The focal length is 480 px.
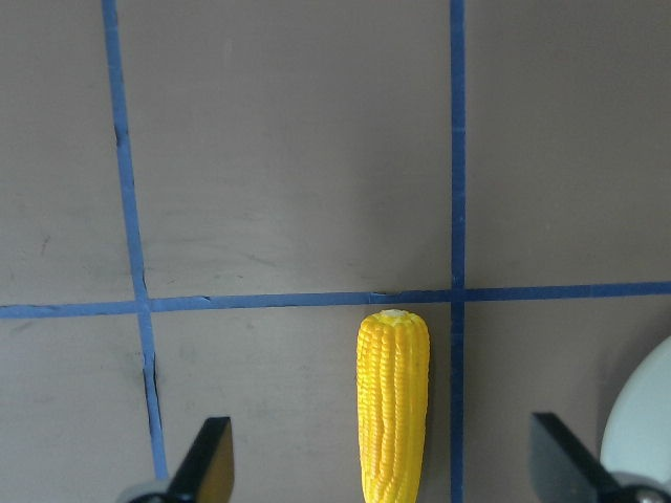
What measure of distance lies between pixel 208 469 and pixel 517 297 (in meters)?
0.293

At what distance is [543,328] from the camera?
14.32 inches

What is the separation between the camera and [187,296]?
37.0 cm

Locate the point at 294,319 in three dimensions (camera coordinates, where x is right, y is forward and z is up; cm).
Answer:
(-3.5, 37.0, -5.2)

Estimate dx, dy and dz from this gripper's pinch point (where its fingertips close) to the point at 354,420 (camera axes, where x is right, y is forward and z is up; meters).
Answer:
(0.000, 0.224, -0.076)

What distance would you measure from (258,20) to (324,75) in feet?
0.191

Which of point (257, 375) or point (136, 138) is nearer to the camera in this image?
point (136, 138)

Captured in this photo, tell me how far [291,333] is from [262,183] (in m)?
0.116

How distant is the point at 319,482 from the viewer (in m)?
0.394

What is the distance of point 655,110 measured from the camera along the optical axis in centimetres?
33.4

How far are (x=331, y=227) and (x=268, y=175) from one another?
2.34 inches

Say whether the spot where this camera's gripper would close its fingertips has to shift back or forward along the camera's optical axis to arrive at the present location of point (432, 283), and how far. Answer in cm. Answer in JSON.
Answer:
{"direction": "forward", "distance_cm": 20.1}

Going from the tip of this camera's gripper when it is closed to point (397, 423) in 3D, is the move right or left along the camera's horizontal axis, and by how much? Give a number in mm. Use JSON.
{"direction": "right", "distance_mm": 28}

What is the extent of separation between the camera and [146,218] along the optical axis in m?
0.360

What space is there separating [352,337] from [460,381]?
9.0 centimetres

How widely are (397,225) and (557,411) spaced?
0.191 metres

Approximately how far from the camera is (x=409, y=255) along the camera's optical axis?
0.358m

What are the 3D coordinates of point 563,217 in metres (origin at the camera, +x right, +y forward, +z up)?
(0.161, 0.349, 0.024)

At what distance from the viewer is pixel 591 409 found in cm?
37.2

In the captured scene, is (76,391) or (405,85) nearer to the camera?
(405,85)

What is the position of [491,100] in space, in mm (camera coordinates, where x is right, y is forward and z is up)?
(105, 337, 105)

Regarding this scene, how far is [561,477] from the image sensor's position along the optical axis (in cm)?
12.3

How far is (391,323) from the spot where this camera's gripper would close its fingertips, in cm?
17.4

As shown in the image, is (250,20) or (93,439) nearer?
(250,20)

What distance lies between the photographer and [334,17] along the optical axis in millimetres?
331
